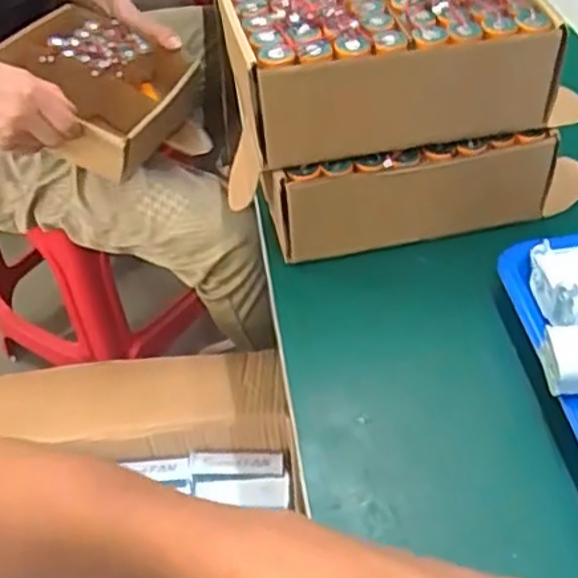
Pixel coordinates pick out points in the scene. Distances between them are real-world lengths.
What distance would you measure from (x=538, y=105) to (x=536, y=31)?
52mm

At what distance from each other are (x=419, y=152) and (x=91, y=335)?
3.438ft

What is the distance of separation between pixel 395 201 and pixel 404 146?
0.128ft

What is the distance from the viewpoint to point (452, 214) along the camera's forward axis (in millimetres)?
505

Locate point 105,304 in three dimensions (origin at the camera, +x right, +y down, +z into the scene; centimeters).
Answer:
(-33.2, 2.8, 137.3)

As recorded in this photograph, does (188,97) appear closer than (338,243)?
No

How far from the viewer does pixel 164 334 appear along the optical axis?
1.33 metres

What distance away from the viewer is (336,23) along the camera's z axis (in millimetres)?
432

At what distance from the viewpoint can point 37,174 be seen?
916 millimetres

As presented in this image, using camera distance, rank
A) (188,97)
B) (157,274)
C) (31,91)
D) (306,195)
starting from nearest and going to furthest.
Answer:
(306,195), (31,91), (188,97), (157,274)

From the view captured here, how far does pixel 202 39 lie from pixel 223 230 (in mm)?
436

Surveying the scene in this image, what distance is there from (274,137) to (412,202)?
109mm

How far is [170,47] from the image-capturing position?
3.045ft

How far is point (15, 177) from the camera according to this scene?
0.93m

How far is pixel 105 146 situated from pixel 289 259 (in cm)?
40.5

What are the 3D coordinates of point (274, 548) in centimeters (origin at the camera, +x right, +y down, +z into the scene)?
(-0.5, 8.4, 24.8)

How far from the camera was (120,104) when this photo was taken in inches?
34.63

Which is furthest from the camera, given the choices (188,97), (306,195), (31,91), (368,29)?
(188,97)

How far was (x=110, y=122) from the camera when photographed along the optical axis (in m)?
0.90

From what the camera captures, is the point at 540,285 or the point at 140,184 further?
the point at 140,184

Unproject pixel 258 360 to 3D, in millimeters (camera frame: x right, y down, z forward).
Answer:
(-38, 89, 936)

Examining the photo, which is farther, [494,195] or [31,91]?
[31,91]

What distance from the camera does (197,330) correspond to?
1.32 metres
